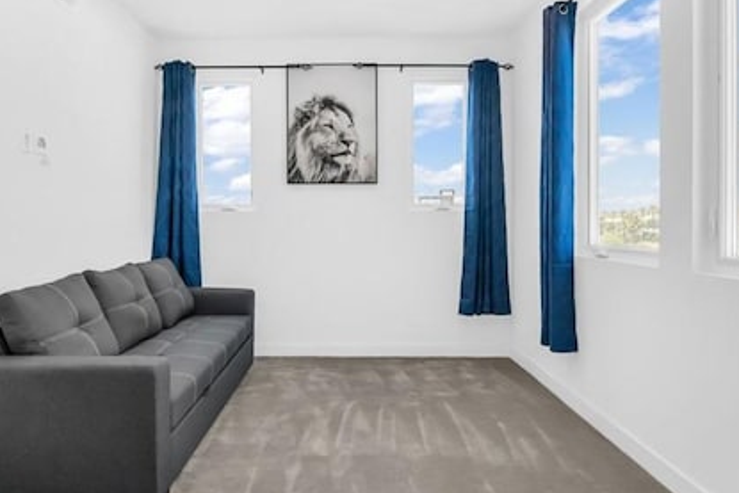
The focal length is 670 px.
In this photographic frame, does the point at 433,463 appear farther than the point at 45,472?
Yes

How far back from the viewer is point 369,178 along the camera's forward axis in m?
5.90

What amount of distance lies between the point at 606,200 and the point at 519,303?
184cm

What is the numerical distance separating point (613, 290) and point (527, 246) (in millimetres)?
1816

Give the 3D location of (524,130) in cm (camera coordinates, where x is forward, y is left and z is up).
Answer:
(554, -125, 93)

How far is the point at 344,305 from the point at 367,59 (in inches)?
85.0

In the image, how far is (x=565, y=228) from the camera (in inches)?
164

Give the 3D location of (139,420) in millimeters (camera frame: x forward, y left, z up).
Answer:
(2583, 913, -694)

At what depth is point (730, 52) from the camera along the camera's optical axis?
108 inches

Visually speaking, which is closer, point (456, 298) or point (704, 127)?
point (704, 127)

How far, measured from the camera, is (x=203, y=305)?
5162mm

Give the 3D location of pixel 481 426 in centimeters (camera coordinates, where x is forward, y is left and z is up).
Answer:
(386, -65, -105)

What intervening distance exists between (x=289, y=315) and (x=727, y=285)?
393 centimetres

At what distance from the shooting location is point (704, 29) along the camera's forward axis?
2.88m

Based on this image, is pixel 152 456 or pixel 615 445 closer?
pixel 152 456

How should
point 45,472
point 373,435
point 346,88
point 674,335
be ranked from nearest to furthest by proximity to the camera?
point 45,472 < point 674,335 < point 373,435 < point 346,88

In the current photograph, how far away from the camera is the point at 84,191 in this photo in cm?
431

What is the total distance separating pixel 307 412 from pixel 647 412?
1.94 metres

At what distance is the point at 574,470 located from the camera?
316 centimetres

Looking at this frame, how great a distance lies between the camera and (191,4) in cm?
491

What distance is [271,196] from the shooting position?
5.90m

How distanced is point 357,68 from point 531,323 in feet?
8.61

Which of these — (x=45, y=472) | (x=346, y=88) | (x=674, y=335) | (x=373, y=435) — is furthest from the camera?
(x=346, y=88)
